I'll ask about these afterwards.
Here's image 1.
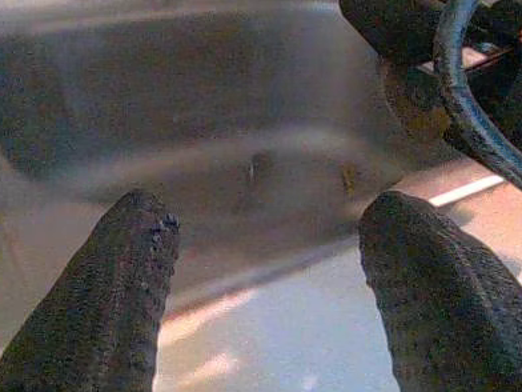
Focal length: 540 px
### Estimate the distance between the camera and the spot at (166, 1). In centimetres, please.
around 55.2 cm

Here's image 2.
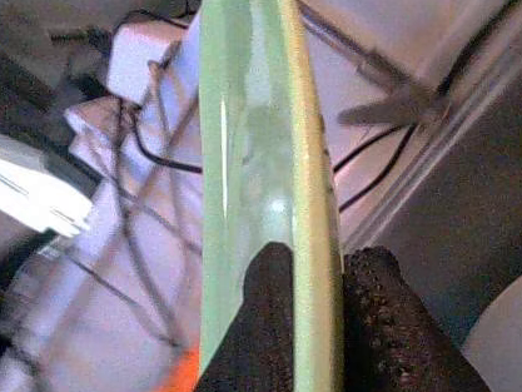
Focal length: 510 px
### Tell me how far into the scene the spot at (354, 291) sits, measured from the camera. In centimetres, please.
around 7.5 cm

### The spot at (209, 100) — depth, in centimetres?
around 21.1 cm

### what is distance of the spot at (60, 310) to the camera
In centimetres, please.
around 60.9 cm

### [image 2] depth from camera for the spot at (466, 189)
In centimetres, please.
around 41.0 cm

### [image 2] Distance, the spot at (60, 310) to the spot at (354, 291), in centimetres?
around 60.5 cm

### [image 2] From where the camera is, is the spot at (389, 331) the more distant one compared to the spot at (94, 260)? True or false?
false

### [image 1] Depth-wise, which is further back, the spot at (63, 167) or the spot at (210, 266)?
the spot at (63, 167)

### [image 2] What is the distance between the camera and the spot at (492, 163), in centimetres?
around 40.0 cm

